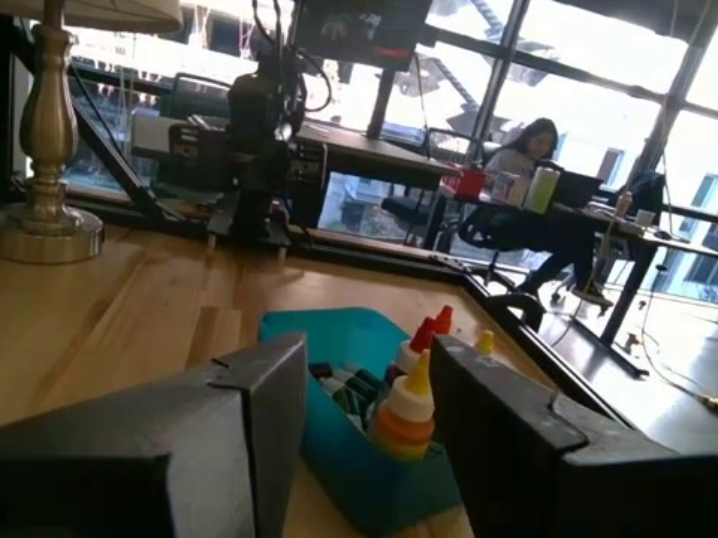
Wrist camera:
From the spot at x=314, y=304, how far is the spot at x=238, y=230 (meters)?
Roughly 0.198 meters.

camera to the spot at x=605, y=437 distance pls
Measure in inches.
Depth: 2.5 inches.

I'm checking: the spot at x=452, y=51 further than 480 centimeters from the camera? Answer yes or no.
no

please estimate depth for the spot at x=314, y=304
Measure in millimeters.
It's roughly 610 millimeters from the lens.

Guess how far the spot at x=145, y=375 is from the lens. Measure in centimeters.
38.7 centimeters from the camera.

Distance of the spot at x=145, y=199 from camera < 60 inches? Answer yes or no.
yes

